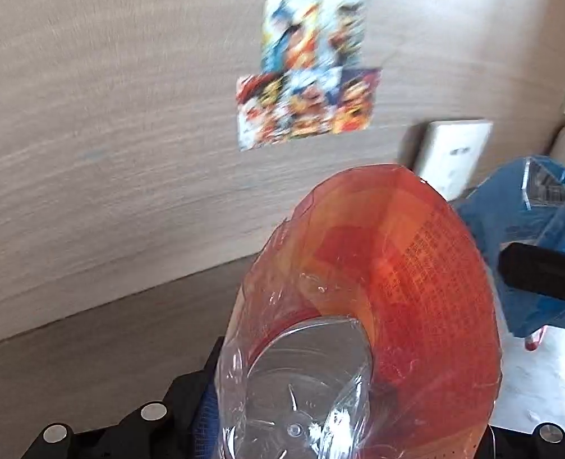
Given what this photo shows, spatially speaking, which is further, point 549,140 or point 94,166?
point 549,140

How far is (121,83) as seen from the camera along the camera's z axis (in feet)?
0.399

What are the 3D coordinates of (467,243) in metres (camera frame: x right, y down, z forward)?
(0.036, 0.002, 0.060)

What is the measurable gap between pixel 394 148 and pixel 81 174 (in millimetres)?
195

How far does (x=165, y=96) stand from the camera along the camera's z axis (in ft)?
0.446

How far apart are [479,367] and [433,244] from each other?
0.026 meters

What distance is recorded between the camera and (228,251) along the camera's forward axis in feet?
0.711

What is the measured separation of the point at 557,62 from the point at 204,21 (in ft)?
1.203

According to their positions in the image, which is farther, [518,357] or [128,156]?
[518,357]

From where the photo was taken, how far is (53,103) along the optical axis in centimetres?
11.0

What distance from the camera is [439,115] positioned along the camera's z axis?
0.227 m

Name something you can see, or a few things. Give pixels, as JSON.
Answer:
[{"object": "orange-red label", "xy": [377, 338]}]

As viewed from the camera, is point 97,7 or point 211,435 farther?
point 97,7

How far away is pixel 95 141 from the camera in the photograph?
0.429 feet

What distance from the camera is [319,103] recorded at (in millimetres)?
177

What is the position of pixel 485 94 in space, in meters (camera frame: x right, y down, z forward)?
(0.164, -0.116, 0.235)

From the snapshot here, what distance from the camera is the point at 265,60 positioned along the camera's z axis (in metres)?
0.147

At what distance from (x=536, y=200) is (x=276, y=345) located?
4.79 inches
